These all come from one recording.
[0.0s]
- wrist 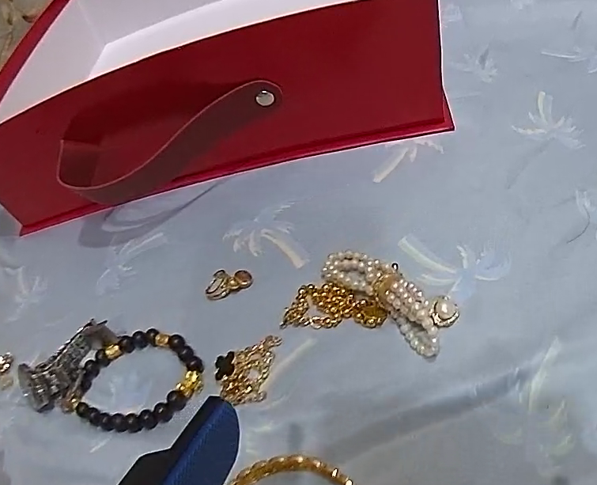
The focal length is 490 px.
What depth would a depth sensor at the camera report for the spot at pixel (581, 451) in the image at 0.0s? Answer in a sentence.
From where the picture was taken, the spot at pixel (581, 451) in the image at 0.0s is about 13.5 cm away.

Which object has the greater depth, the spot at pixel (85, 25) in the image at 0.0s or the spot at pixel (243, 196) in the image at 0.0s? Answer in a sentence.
Comparing the spot at pixel (243, 196) in the image at 0.0s and the spot at pixel (85, 25) in the image at 0.0s, the more distant object is the spot at pixel (85, 25) in the image at 0.0s.

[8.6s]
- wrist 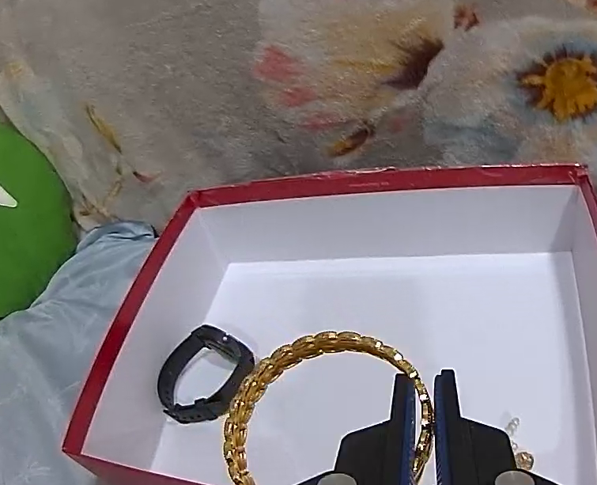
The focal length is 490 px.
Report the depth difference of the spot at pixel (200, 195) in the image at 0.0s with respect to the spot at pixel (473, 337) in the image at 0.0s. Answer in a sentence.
The additional distance from the camera to the spot at pixel (200, 195) in the image at 0.0s, beyond the spot at pixel (473, 337) in the image at 0.0s, is 11.6 cm.

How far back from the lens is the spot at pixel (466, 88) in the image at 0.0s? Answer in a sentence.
Measured from the camera, the spot at pixel (466, 88) in the image at 0.0s is 29.5 cm away.

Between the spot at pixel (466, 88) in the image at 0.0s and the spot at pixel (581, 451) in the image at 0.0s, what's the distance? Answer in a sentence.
The distance separating the spot at pixel (466, 88) in the image at 0.0s and the spot at pixel (581, 451) in the image at 0.0s is roughly 23.7 cm.

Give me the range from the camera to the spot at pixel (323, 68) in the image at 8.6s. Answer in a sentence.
The camera is separated from the spot at pixel (323, 68) in the image at 8.6s by 39.1 cm.

